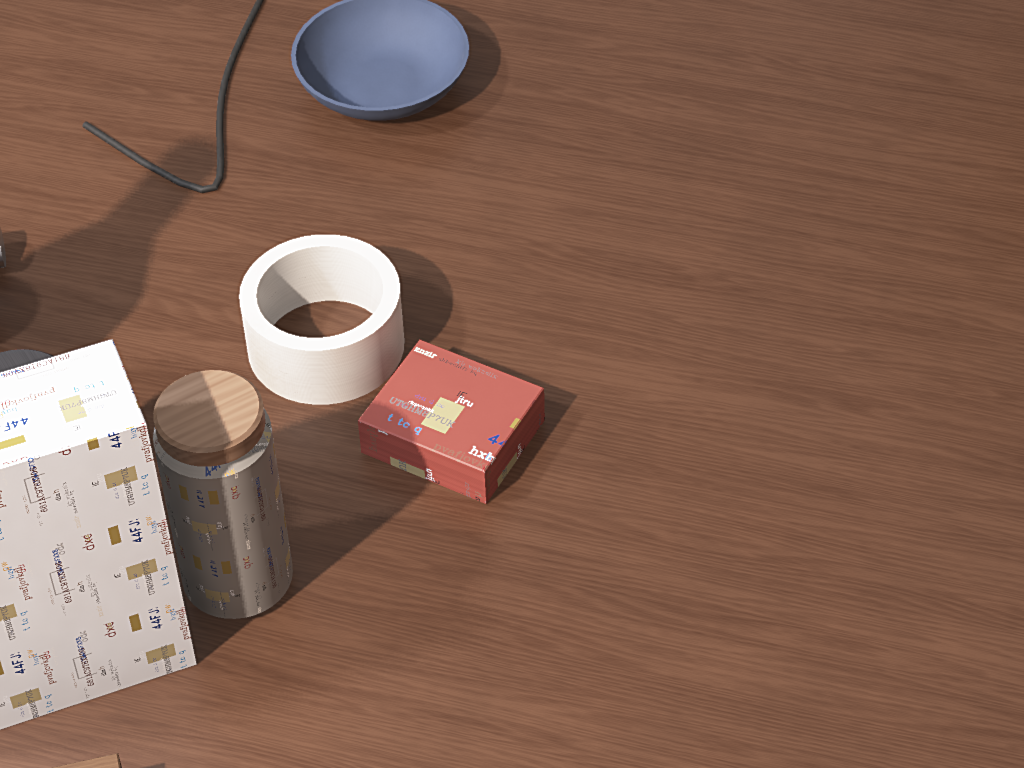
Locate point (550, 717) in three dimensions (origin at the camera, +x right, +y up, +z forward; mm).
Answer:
(21, -179, 1330)

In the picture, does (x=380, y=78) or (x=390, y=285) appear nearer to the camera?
(x=390, y=285)

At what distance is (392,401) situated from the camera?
1.443 metres

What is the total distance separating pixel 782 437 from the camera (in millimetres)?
1457

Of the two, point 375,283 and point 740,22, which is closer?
point 375,283

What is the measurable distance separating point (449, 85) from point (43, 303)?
0.300m

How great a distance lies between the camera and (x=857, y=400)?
1.474 metres

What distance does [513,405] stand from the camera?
56.63 inches

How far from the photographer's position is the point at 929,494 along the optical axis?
1.425 meters

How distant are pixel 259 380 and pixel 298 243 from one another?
87 millimetres

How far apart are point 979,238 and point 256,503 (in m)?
0.521

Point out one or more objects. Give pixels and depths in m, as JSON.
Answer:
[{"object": "box", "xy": [452, 421], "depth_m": 1.431}, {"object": "bowl", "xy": [380, 57], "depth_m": 1.685}]

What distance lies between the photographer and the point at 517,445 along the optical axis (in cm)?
144.1

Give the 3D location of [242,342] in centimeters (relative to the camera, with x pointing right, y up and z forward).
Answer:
(-16.5, 2.5, 151.8)

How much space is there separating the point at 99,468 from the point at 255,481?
4.18 inches

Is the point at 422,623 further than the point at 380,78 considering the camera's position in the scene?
No

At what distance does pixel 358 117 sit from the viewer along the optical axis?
1.622 meters

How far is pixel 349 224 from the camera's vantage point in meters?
1.584
